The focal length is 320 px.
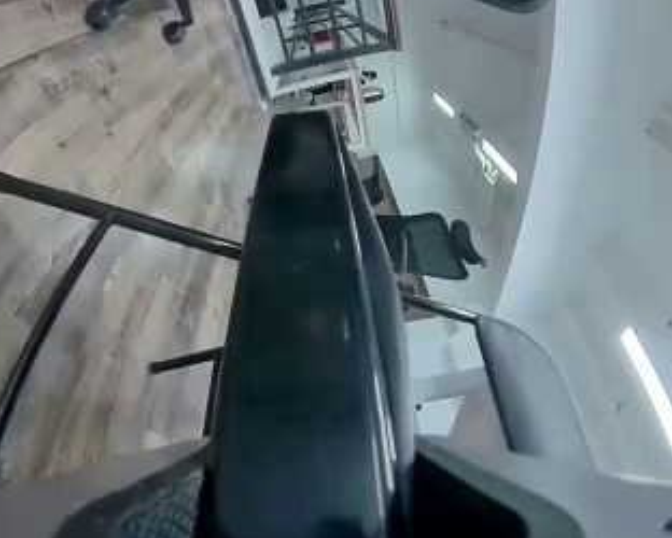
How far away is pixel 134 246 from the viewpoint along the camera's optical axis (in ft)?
2.003

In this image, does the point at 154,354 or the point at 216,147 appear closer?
the point at 154,354

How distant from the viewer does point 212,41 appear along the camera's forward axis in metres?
1.284

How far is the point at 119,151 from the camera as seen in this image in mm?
596

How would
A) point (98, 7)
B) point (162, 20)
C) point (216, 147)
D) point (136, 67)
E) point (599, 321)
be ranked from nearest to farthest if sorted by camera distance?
point (98, 7) → point (136, 67) → point (162, 20) → point (216, 147) → point (599, 321)

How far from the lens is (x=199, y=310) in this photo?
2.747ft

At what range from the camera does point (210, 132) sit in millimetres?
1126

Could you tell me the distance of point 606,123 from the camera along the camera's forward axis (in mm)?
2406

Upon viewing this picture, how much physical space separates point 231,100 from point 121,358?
1.358 metres

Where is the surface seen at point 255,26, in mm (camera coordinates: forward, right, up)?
(1878, -526, 1644)

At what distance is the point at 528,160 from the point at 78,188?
11.380 feet

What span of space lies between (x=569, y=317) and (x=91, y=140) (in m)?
5.549

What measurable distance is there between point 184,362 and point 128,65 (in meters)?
0.734

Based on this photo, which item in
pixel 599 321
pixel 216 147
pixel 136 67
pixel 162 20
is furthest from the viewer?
pixel 599 321

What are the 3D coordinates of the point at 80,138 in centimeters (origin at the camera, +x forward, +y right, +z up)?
(48.4, -46.9, 24.7)

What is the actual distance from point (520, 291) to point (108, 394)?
4696 millimetres

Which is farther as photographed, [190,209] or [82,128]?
[190,209]

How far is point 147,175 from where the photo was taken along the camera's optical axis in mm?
695

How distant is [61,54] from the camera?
42.9 centimetres

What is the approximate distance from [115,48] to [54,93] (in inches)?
10.97

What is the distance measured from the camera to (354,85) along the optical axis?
271.4 centimetres

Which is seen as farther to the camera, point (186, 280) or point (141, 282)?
point (186, 280)

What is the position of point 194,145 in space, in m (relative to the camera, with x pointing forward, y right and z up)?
(0.980, -0.459, 0.411)
